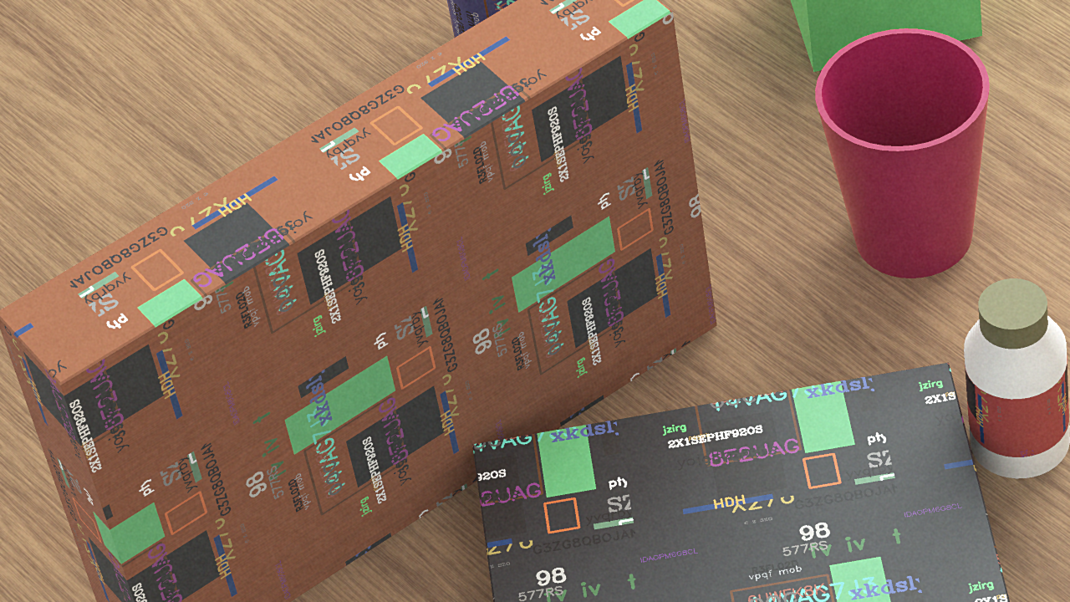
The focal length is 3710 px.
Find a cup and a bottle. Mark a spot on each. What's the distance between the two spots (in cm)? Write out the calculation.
Cup: at (907, 185), depth ≈ 170.6 cm
Bottle: at (1016, 382), depth ≈ 162.8 cm
Offset in the image plane ≈ 9.8 cm
Depth offset = 170.6 − 162.8 = 7.8 cm
Straight-line distance = √(offset in the image plane² + depth offset²) = √(9.8² + 7.8²) = 12.5 cm
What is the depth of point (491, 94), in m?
1.59
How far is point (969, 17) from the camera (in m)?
1.86
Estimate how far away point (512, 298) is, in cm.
165.6
